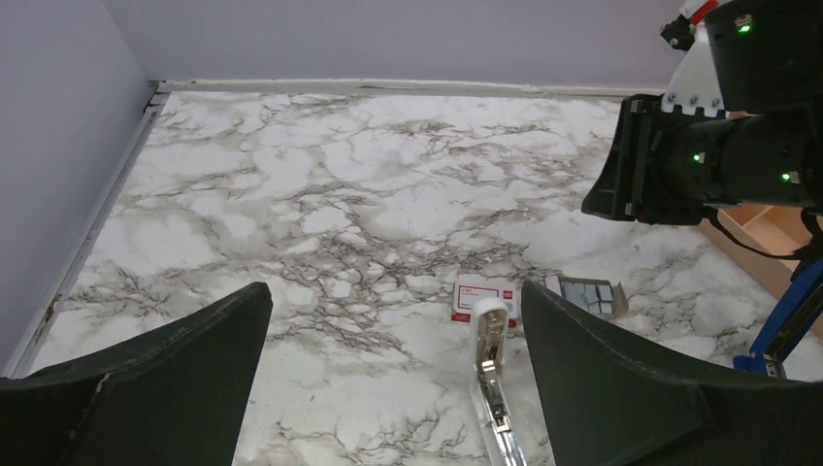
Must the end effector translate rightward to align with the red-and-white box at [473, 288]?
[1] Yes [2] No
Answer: [1] Yes
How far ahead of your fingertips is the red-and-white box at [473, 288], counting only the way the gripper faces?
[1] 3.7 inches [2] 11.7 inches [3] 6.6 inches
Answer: [3] 6.6 inches
